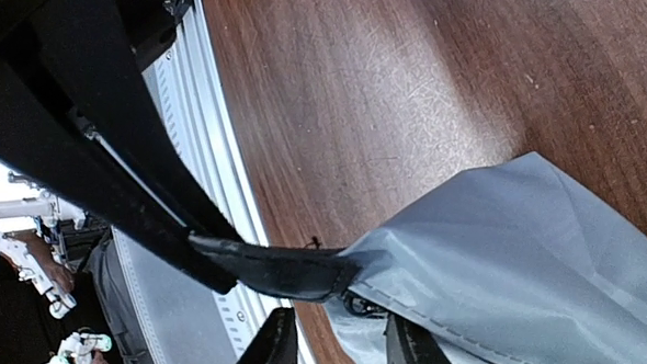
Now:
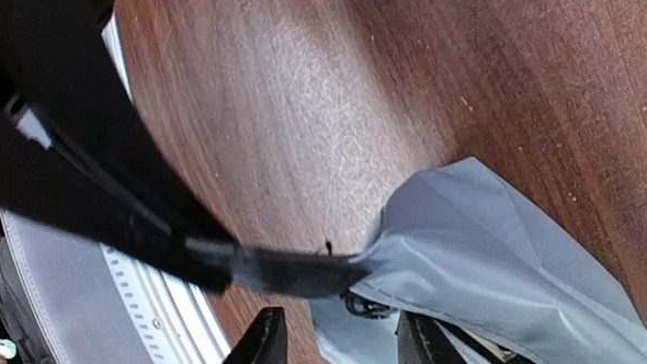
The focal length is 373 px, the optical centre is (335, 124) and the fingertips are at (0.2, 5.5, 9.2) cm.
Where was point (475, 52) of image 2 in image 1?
[536, 25]
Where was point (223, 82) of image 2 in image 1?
[303, 79]
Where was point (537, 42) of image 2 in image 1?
[600, 8]
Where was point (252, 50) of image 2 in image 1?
[327, 46]
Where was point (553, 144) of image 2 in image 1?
[627, 120]
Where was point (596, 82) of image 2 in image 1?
out of view
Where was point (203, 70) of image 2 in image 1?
[285, 69]
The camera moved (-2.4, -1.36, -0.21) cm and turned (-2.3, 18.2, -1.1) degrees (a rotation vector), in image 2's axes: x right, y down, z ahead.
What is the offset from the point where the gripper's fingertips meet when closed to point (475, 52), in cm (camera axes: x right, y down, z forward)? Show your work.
Same point in image 1: (536, 25)
Lens distortion: too large to triangulate
Depth ≈ 15.7 cm
Right of the camera ≈ 6.3 cm
Down from the camera ≈ -3.3 cm
Offset = (right, down, depth) − fingertips = (6.3, -3.3, 15.7) − (0.2, 5.5, 9.2) = (6.1, -8.8, 6.5) cm
Between the fingers? no
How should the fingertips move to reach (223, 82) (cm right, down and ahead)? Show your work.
Same point in image 1: (303, 79)
Lens distortion: too large to triangulate
Depth ≈ 21.9 cm
Right of the camera ≈ -6.8 cm
Down from the camera ≈ -2.6 cm
Offset = (right, down, depth) − fingertips = (-6.8, -2.6, 21.9) − (0.2, 5.5, 9.2) = (-7.0, -8.1, 12.7) cm
Between the fingers? no
